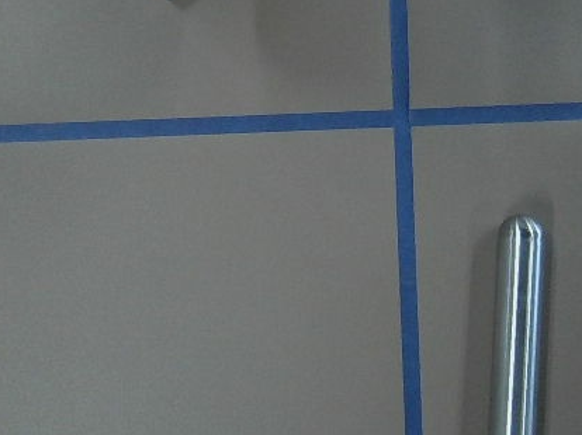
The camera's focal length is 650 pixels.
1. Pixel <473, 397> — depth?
Around 37.5 cm
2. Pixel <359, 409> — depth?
Around 37.6 cm
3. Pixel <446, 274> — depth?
Around 37.1 cm
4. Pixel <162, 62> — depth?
Around 36.7 cm
